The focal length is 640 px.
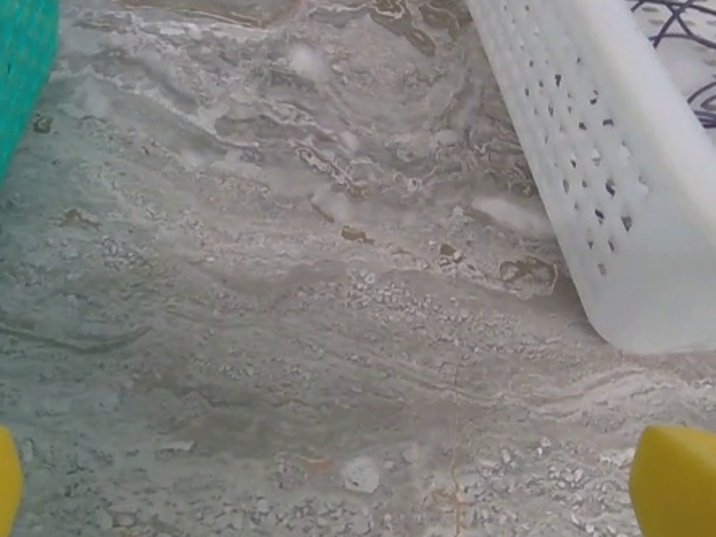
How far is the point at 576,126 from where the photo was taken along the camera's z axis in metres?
0.186

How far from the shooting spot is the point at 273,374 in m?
0.197

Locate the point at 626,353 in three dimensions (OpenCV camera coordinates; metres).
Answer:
(0.090, 0.028, 0.221)

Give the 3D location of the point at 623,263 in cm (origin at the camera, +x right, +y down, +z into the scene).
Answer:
(7.2, -0.2, 17.7)

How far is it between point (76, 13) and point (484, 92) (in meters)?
0.183

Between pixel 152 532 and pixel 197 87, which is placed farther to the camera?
pixel 197 87

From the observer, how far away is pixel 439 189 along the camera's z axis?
0.802 ft

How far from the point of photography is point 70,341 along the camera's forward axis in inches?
7.54

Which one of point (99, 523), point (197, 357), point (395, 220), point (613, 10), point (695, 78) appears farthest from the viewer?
point (695, 78)

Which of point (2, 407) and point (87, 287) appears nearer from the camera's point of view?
point (2, 407)

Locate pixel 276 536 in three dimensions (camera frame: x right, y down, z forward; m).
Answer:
(-0.022, 0.072, 0.175)

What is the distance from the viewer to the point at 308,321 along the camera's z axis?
208 millimetres

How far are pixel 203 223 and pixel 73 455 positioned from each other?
0.086 m

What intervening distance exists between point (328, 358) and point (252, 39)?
15.2 centimetres

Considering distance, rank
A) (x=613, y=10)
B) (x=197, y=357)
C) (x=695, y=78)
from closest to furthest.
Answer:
(x=613, y=10), (x=197, y=357), (x=695, y=78)

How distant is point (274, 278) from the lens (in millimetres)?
214

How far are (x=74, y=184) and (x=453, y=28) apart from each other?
0.609ft

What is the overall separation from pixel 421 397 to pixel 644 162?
10.2cm

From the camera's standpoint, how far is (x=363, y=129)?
10.02 inches

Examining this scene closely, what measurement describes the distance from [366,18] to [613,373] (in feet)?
0.611

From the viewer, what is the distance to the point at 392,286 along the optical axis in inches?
8.65

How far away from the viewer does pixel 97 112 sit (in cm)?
23.8

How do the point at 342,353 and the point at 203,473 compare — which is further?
the point at 342,353
